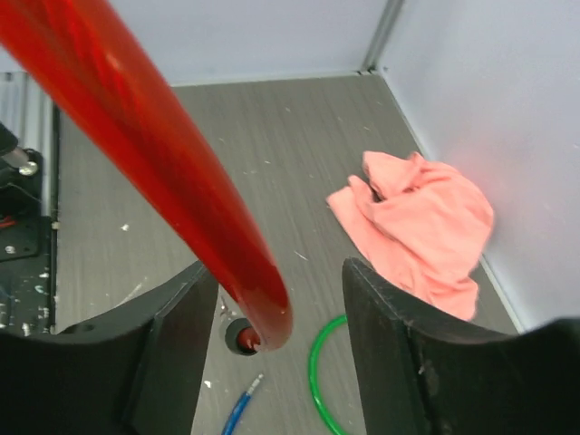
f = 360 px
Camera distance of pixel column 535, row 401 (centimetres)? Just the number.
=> 4
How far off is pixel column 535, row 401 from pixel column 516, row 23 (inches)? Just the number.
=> 27
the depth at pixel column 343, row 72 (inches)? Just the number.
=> 35
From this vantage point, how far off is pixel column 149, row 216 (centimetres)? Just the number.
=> 60
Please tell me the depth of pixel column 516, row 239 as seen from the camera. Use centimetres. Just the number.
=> 61
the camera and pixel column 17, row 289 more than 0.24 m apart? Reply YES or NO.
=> YES
